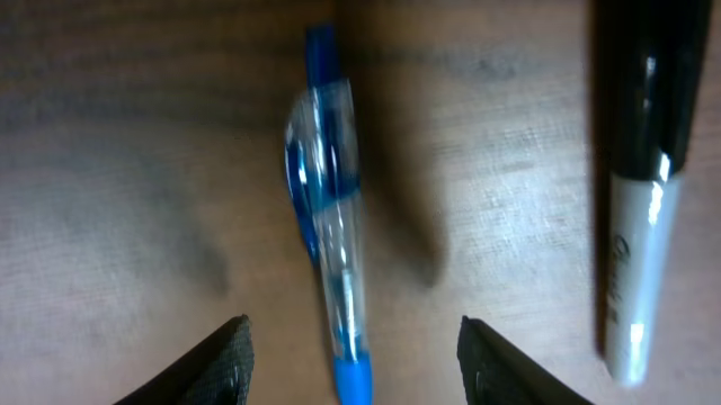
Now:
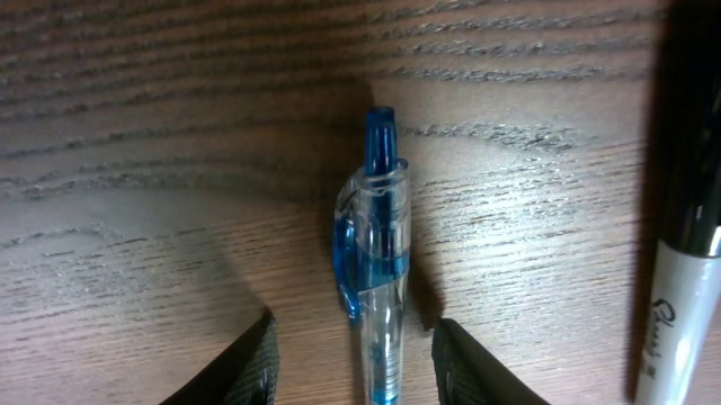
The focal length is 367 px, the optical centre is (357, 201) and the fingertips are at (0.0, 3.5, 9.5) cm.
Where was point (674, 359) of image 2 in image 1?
[633, 300]
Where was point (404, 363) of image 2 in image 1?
[366, 295]
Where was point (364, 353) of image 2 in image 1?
[326, 288]
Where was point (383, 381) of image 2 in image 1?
[345, 318]
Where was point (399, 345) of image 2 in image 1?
[358, 277]
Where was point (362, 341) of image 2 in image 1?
[323, 276]
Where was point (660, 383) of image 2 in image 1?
[624, 329]
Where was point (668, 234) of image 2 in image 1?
[619, 164]
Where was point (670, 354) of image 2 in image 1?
[630, 295]
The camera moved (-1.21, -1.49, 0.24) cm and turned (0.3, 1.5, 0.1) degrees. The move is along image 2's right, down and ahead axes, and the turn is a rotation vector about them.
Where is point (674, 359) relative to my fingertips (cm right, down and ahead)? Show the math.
Match in image 1: (633, 300)
Lens distortion: small
Without the rotation = (633, 300) rotated by (-0.3, -1.5, -0.1) degrees = (619, 300)
Parallax in y = 300 - 359 = -59 px
Pixels from centre = 300 - 201 = 99 px
Depth = (focal length * move down - pixels from centre * move ahead) / parallax = (367 * (-1.49) - 99 * 0.24) / (-59) = (-546.83 - 23.76) / (-59) = -570.59 / (-59) = 9.7 cm
Right of the camera = (x - centre x) * depth / focal length = (674 - 357) * 9.7 / 367 = 8.4 cm
Down from the camera = (y - centre y) * depth / focal length = (359 - 201) * 9.7 / 367 = 4.2 cm
From the fingertips = (right, down, depth) - fingertips = (8.4, 4.2, 9.7) - (0.0, 3.5, 9.5) = (8.4, 0.7, 0.2) cm
Between the fingers? no
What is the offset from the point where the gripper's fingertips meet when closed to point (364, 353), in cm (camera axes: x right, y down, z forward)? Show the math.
Match in image 1: (326, 288)
Lens distortion: small
Without the rotation = (326, 288) rotated by (-0.3, -1.5, -0.1) degrees = (316, 290)
Parallax in y = 290 - 353 = -63 px
Pixels from centre = 290 - 201 = 89 px
Depth = (focal length * move down - pixels from centre * move ahead) / parallax = (367 * (-1.49) - 89 * 0.24) / (-63) = (-546.83 - 21.36) / (-63) = -568.19 / (-63) = 9.0 cm
Right of the camera = (x - centre x) * depth / focal length = (364 - 357) * 9.0 / 367 = 0.2 cm
Down from the camera = (y - centre y) * depth / focal length = (353 - 201) * 9.0 / 367 = 3.7 cm
From the fingertips = (right, down, depth) - fingertips = (0.2, 3.7, 9.0) - (0.0, 3.5, 9.5) = (0.2, 0.2, -0.5) cm
Between the fingers? yes
